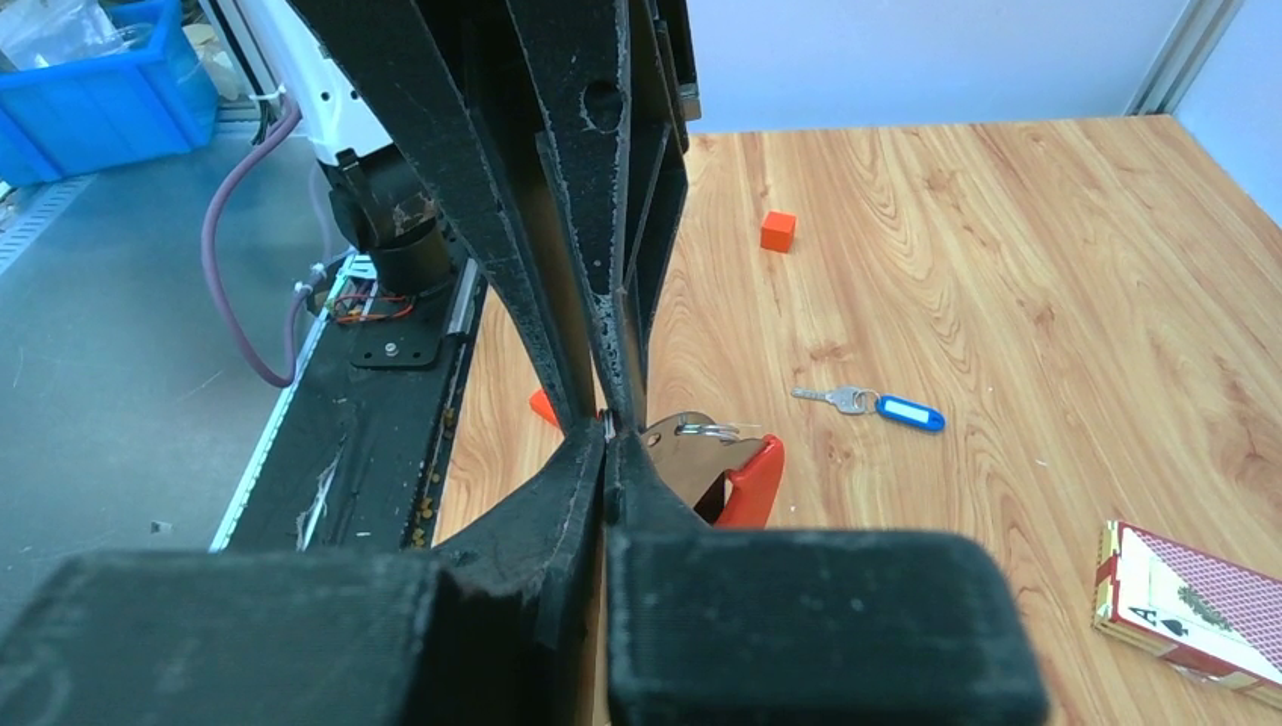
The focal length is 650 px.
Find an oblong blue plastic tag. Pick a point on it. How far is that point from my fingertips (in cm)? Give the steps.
Where the fingertips would meet: pixel (608, 438), depth ≈ 14.9 cm
Oblong blue plastic tag: pixel (897, 409), depth ≈ 46.2 cm
Forward = object depth − fingertip depth = 46.2 − 14.9 = 31.3 cm
Right of the fingertips ≈ 19.4 cm
Down from the fingertips ≈ 1.7 cm
Straight-line distance = √(forward² + right² + down²) = √(31.3² + 19.4² + 1.7²) = 36.9 cm
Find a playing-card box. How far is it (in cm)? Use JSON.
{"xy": [1190, 605], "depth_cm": 35.5}
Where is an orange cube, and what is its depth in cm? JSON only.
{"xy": [780, 223], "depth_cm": 57.9}
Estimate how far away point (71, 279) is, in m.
0.610
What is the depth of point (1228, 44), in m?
0.649
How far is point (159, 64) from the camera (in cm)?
66.8
